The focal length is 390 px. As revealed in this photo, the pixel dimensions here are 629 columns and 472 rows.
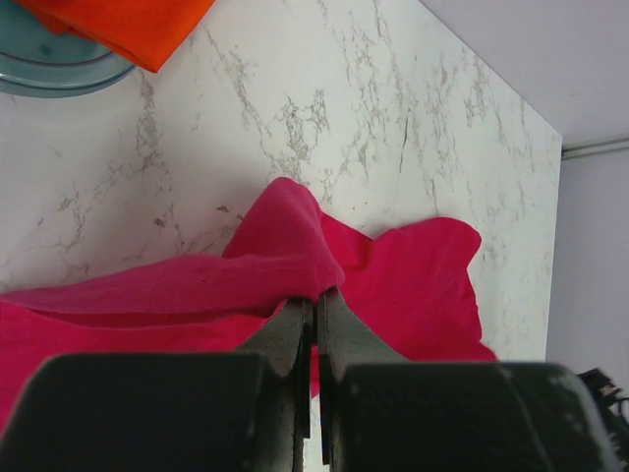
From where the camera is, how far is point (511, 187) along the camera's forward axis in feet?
2.392

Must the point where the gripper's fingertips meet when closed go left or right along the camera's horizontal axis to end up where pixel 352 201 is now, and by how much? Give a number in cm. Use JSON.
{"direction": "right", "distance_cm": 4.2}

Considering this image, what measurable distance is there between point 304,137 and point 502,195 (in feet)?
1.460

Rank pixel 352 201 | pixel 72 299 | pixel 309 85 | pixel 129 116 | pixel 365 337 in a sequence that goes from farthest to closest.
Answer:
pixel 352 201 > pixel 309 85 > pixel 129 116 > pixel 72 299 > pixel 365 337

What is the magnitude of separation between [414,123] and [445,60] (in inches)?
5.60

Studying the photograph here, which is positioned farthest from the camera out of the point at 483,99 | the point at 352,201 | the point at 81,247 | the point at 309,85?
the point at 483,99

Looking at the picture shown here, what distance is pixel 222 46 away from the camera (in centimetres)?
38.4

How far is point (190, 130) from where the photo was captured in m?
0.363

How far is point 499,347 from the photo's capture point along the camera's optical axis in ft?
2.271

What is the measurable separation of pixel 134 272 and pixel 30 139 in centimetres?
12.6

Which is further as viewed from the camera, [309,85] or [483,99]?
[483,99]

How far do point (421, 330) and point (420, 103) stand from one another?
0.328 metres

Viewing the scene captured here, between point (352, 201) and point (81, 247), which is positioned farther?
point (352, 201)

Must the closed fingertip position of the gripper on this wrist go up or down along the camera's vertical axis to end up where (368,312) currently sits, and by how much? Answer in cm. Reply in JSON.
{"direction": "down", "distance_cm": 7.2}

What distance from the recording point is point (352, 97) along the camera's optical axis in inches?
19.21

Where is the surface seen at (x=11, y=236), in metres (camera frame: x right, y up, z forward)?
(-0.229, 0.001, 0.282)

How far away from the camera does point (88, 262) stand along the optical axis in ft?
1.021

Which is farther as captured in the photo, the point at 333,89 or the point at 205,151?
the point at 333,89

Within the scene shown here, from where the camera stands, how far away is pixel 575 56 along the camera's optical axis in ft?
2.063

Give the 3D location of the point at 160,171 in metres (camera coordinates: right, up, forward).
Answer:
(-0.144, 0.060, 0.347)

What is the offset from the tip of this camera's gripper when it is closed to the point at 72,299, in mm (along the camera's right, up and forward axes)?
(-181, -27, 131)

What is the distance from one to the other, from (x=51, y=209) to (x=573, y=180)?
1014mm

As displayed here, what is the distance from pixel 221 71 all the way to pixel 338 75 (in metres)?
0.156

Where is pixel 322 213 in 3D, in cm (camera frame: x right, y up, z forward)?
(0.3, 2.7, 43.7)

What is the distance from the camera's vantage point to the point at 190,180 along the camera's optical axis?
36.3 centimetres

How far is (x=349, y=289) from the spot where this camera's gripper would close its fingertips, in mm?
308

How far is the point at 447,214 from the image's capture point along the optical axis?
60.4cm
